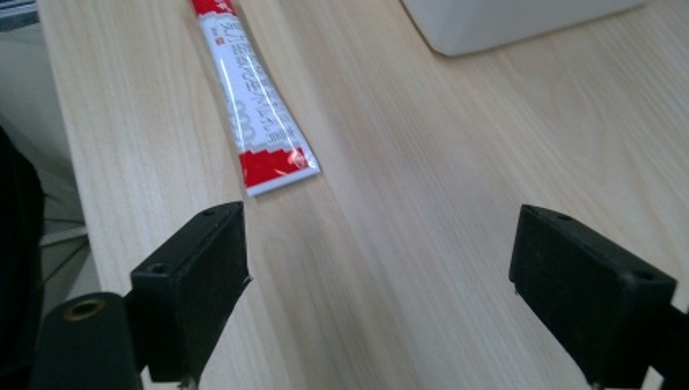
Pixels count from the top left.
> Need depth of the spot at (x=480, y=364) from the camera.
14.6 centimeters.
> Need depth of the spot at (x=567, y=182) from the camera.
17.8 centimeters.
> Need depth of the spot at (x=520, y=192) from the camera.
17.4 centimeters.
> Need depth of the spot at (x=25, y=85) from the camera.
26.1 centimeters.
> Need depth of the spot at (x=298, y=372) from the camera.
13.9 centimeters.
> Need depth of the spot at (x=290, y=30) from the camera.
19.3 centimeters.
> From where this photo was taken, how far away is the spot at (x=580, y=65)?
20.3 centimeters.
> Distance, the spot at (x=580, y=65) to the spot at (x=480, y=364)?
17.6 centimeters.
